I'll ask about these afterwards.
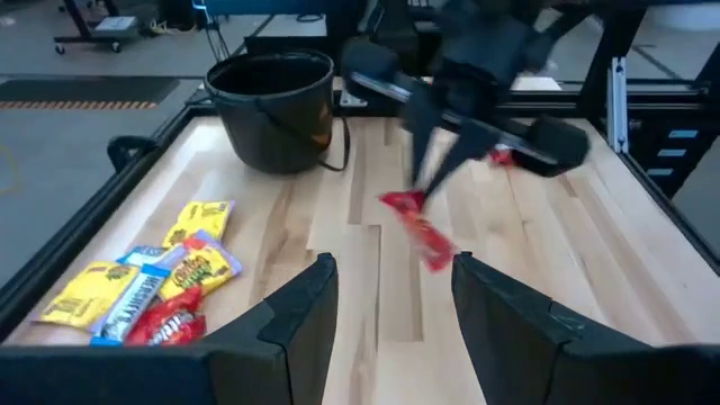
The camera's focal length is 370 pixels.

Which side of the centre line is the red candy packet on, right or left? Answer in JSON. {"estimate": "left"}
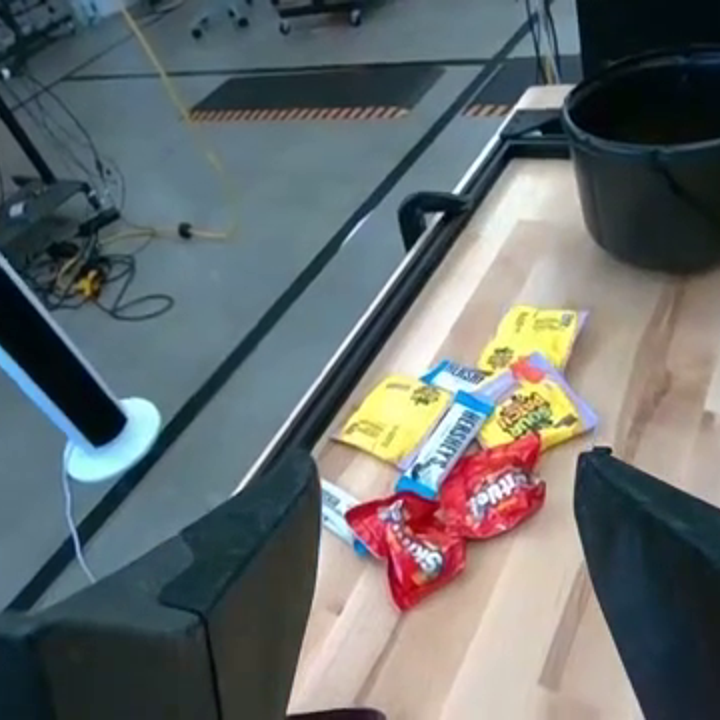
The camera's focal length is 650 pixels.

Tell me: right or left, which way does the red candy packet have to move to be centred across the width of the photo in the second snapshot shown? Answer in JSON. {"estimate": "left"}
